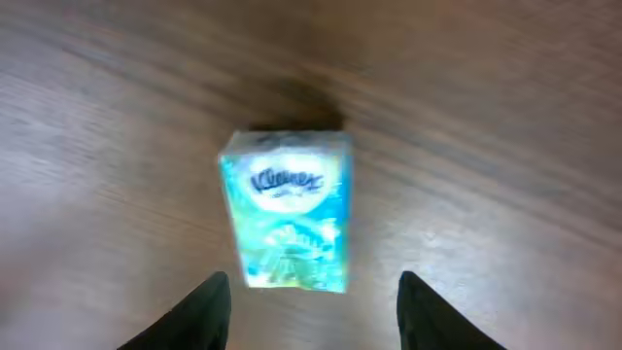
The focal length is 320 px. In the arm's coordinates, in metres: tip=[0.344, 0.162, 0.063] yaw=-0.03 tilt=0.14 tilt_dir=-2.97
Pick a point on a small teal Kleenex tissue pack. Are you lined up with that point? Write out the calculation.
Small teal Kleenex tissue pack: pixel (287, 211)
Where the gripper would land: (323, 209)
Gap right in the picture ≈ -0.015 m
Gap up in the picture ≈ -0.002 m
Picture right, in the arm's axes = (cos(yaw), sin(yaw)) = (cos(-0.03), sin(-0.03)) = (1.000, -0.030)
Picture up, in the arm's axes = (-sin(yaw), cos(yaw)) = (0.030, 1.000)
Move = gap right × picture right + gap up × picture up = -0.015 × (1.000, -0.030) + (-0.002) × (0.030, 1.000) = (-0.015, -0.002) m
Goal = tip + move = (0.344, 0.162) + (-0.015, -0.002) = (0.329, 0.160) m
Distance to move = √((-0.015)² + (-0.002)²) = 0.015 m
Lined up (within 0.02 m)? 0.015 < 0.02, so yes
